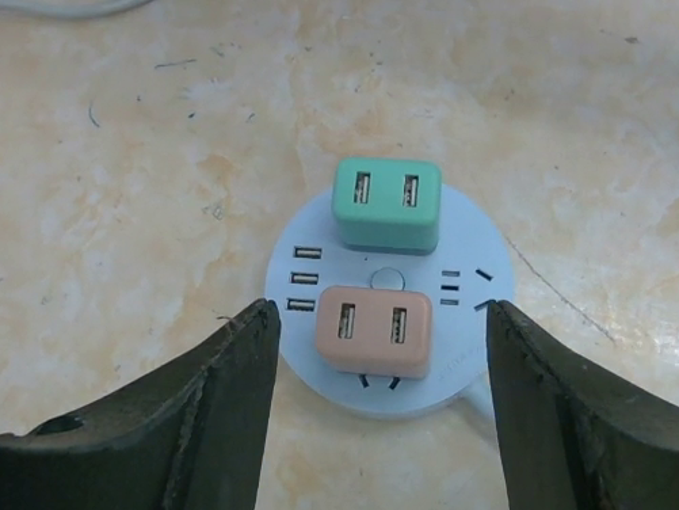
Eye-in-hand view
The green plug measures 40mm across.
